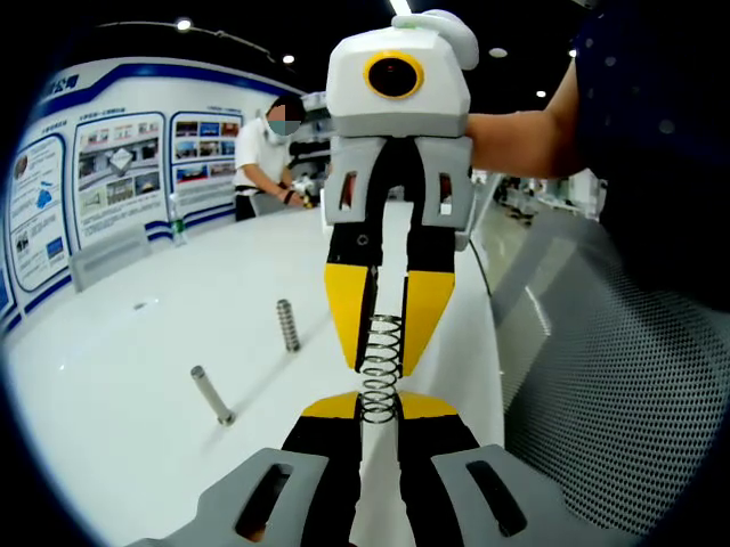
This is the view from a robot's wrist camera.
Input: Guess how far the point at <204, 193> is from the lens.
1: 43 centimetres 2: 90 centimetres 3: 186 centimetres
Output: 3
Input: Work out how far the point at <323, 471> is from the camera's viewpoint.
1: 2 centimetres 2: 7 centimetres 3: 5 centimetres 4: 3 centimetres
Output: 3
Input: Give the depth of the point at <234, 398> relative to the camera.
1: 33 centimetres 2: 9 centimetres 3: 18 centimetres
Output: 3
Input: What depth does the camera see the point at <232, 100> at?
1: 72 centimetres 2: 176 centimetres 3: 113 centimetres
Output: 2
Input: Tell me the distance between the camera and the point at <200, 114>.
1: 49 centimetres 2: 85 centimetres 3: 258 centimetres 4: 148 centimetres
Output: 4
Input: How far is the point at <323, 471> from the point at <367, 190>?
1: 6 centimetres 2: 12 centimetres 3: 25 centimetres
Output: 2
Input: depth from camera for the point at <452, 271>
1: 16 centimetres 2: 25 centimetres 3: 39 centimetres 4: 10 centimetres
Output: 4
